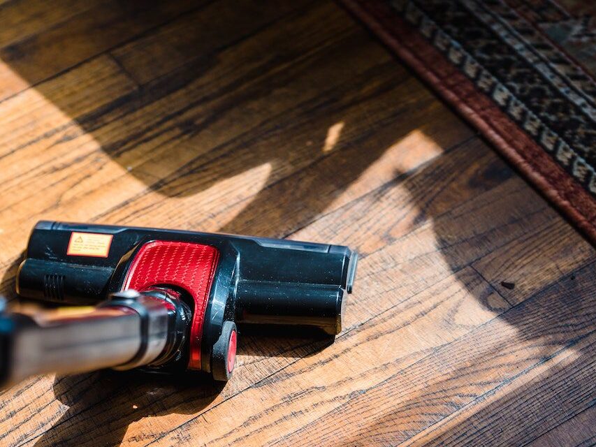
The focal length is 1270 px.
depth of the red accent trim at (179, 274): 93 centimeters
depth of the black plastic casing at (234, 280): 95 centimeters
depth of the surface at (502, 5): 120 centimeters
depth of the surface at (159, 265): 94 centimeters
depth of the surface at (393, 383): 96 centimeters
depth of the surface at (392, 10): 120 centimeters
